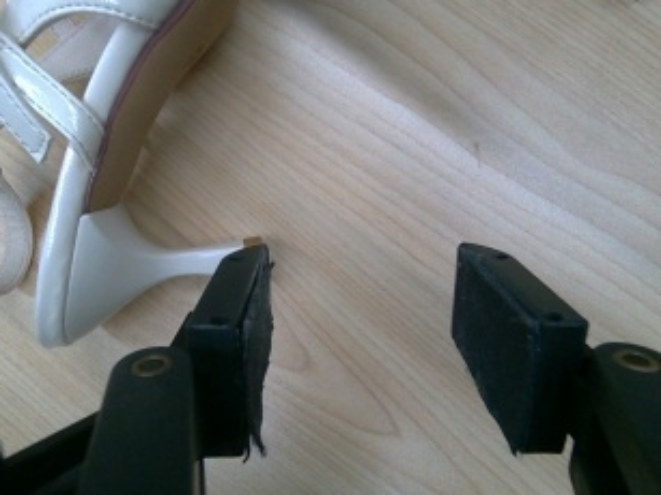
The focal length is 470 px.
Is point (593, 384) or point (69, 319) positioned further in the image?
point (69, 319)

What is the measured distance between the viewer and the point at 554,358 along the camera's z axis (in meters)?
0.071

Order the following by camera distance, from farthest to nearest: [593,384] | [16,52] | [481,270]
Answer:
[16,52] > [481,270] > [593,384]

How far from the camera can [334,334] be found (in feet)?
0.564

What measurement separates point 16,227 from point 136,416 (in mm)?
150

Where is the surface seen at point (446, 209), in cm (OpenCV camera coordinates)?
(4.3, -1.4, 17.5)

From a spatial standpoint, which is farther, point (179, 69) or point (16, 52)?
point (179, 69)

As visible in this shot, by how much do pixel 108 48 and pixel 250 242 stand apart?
0.074 m

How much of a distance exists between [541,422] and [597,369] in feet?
0.044

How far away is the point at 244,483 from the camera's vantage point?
0.168m

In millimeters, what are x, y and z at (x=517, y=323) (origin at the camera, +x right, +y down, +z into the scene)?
(30, 12, 75)

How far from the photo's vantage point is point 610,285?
17.2 centimetres

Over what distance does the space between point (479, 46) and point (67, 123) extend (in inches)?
5.76

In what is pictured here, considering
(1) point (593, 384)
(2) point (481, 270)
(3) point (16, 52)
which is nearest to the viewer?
(1) point (593, 384)

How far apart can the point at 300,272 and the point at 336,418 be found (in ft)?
0.180

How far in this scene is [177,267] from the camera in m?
0.154

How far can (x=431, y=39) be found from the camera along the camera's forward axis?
7.11 inches

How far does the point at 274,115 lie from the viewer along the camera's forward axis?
0.588 ft

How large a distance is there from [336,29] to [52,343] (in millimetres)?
149

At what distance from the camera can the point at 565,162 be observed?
0.176 meters

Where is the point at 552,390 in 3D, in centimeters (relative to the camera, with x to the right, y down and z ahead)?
(3.4, 2.2, 7.3)

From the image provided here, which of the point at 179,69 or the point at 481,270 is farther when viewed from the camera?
the point at 179,69

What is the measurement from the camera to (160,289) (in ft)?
0.572
